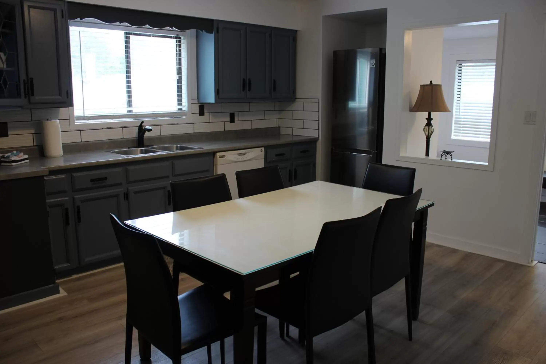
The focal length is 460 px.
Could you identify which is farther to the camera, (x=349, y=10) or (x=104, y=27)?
(x=349, y=10)

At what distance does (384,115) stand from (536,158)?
1.48 m

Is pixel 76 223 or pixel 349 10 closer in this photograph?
pixel 76 223

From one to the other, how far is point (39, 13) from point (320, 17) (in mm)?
2877

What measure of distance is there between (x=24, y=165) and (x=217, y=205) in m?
1.51

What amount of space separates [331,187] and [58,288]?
6.67ft

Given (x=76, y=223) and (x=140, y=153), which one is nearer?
(x=76, y=223)

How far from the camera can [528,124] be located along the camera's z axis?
3678mm

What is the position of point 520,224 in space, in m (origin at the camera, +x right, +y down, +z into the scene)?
(2.06, 0.35, 3.80)

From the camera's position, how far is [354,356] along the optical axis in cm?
247

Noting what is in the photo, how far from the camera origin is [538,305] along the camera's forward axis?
3.08 m

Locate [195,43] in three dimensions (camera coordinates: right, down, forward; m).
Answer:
(-0.80, -1.42, 4.66)

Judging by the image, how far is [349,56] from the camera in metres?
4.88

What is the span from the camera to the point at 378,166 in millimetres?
3270

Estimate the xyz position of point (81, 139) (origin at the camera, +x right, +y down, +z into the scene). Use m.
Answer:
(-1.65, -0.36, 3.93)

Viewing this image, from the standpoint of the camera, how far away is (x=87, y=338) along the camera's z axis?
2619mm

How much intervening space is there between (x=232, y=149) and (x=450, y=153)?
4.25 meters

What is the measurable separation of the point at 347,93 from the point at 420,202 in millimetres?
2393

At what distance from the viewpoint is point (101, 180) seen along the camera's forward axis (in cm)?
346

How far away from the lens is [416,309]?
2.86 metres

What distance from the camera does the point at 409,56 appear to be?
4.43m

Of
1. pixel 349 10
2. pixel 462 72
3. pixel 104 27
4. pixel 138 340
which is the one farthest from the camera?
pixel 462 72

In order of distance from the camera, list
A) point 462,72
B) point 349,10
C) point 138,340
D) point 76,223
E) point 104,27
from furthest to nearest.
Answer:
1. point 462,72
2. point 349,10
3. point 104,27
4. point 76,223
5. point 138,340
